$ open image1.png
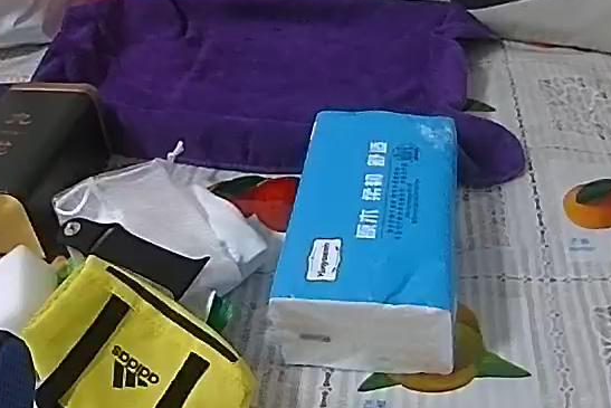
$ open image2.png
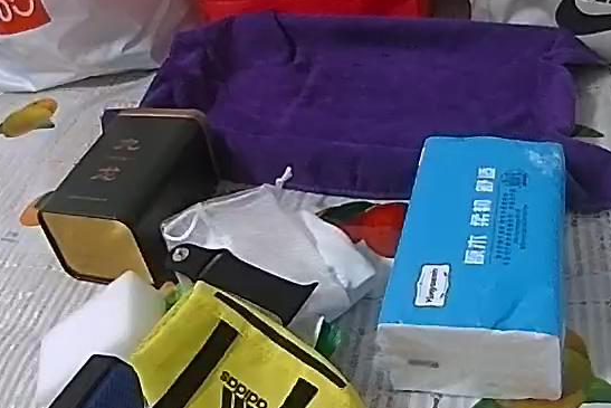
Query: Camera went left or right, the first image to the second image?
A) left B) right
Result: A
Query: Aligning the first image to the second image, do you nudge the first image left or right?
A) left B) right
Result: B
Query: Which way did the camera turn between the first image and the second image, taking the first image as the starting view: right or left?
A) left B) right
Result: A
